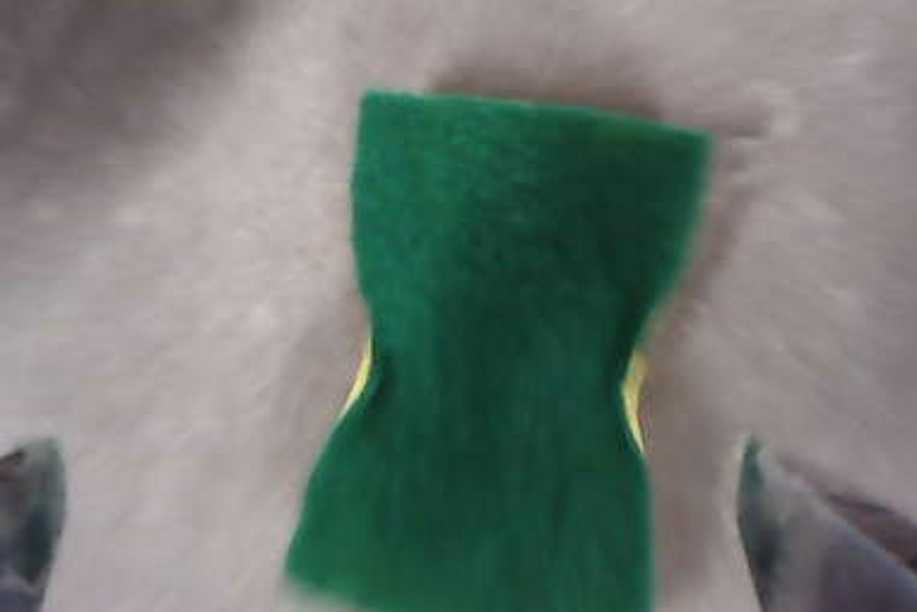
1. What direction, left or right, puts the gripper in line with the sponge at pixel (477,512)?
I'm going with right.
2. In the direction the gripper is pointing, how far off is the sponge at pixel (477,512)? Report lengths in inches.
The sponge at pixel (477,512): 2.0 inches.
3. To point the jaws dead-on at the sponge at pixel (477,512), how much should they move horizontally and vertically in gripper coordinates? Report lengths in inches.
It's 0.5 inches to the right and 1.6 inches down in the gripper's frame.
